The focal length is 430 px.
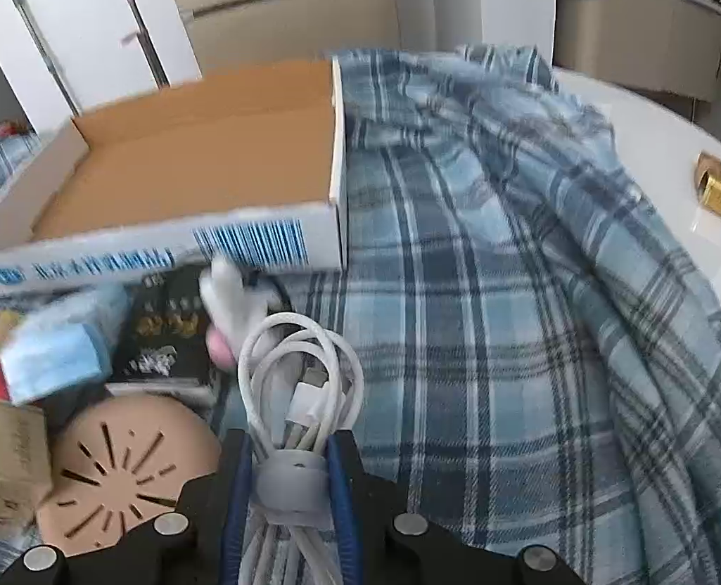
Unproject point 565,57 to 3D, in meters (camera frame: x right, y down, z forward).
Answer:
(0.703, -0.769, 1.152)

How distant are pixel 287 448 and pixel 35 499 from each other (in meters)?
0.101

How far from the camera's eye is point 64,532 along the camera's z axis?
0.111 m

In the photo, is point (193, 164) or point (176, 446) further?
point (193, 164)

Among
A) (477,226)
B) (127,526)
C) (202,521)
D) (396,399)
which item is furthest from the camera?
(477,226)

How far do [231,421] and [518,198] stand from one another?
0.180 meters

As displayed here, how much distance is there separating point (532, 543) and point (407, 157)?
223 millimetres

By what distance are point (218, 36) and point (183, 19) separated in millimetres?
101

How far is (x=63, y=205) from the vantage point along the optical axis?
0.889ft

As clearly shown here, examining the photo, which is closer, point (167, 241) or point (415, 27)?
point (167, 241)

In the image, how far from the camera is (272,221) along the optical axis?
0.178 metres

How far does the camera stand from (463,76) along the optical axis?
0.250m

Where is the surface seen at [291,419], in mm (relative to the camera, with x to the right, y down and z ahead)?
(-20, 38, 126)

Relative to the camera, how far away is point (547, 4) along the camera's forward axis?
957 millimetres

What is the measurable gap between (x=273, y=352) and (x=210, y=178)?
7.02 inches

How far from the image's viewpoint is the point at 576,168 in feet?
0.625

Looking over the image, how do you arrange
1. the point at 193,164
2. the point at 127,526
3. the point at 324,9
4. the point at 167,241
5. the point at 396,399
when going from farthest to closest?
1. the point at 324,9
2. the point at 193,164
3. the point at 167,241
4. the point at 396,399
5. the point at 127,526

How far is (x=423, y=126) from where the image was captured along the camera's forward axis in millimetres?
282

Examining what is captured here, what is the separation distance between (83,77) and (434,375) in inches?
71.22

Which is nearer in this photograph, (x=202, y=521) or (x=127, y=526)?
(x=202, y=521)

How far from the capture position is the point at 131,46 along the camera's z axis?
1265mm

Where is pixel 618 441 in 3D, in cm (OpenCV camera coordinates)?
(10.1, 5.2, 13.6)

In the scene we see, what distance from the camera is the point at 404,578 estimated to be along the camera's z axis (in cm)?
6.6
